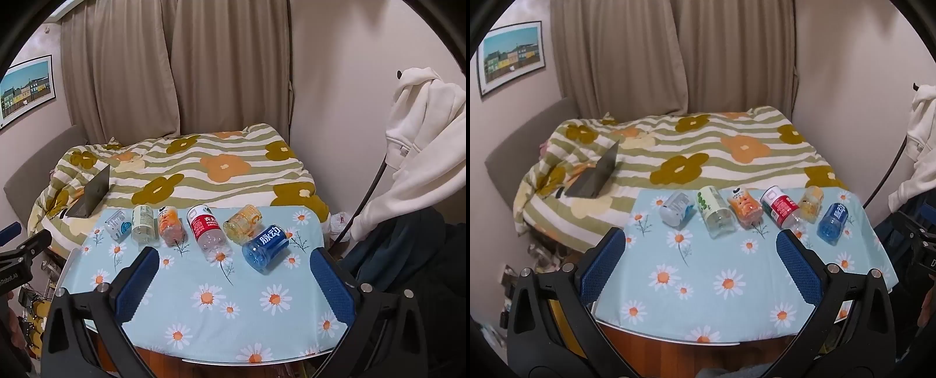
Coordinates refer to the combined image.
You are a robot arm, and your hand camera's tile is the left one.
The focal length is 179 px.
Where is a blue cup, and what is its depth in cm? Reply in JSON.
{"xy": [266, 245], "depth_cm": 34.2}
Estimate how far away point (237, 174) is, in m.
0.970
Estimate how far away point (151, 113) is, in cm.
134.5
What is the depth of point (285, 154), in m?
1.076
